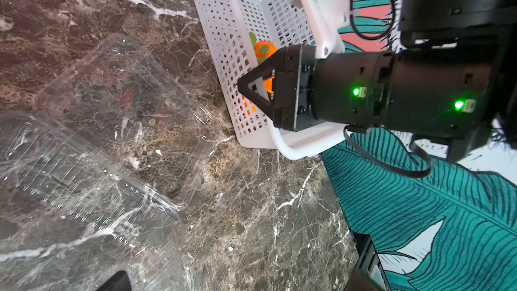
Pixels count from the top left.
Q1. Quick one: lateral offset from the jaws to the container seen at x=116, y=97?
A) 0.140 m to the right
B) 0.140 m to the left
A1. B

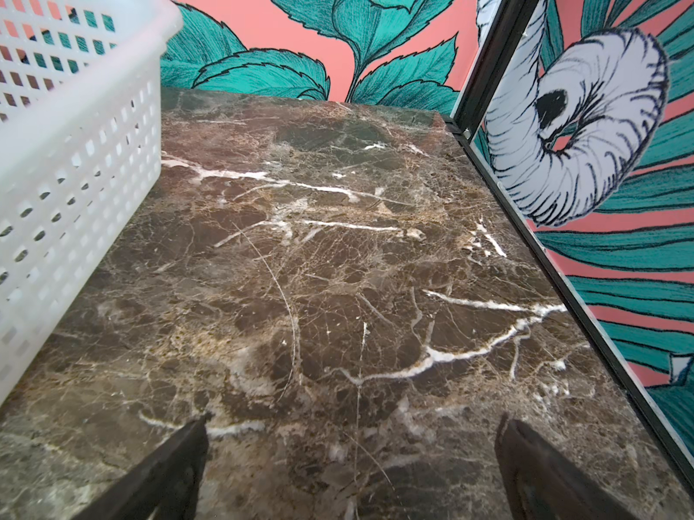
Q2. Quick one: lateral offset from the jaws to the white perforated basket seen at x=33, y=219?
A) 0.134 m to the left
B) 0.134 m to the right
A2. A

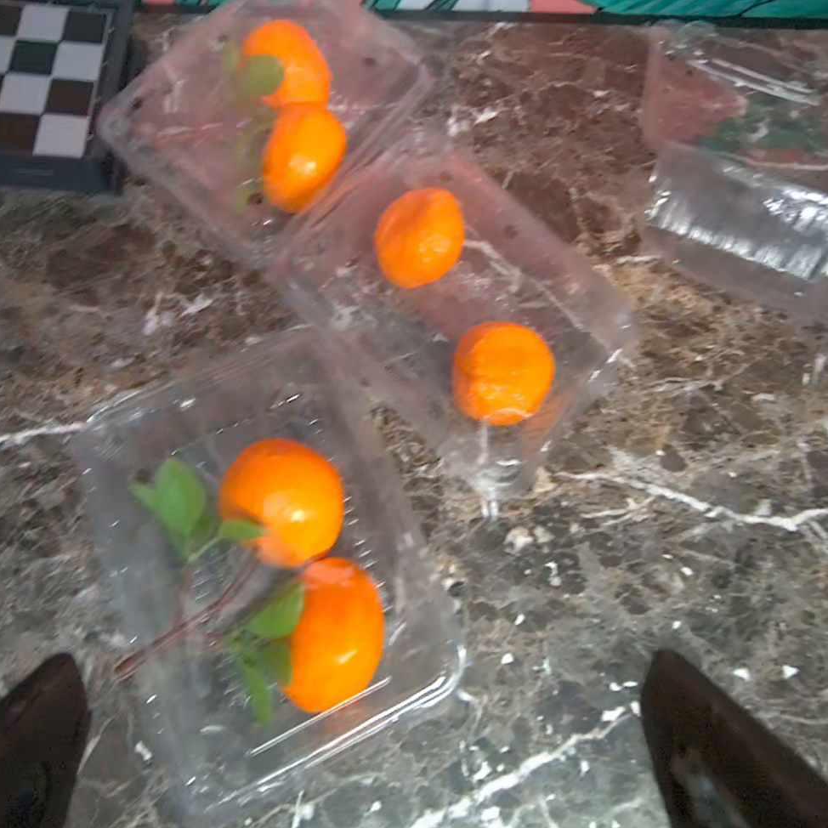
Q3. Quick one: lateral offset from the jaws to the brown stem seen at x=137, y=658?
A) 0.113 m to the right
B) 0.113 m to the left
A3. B

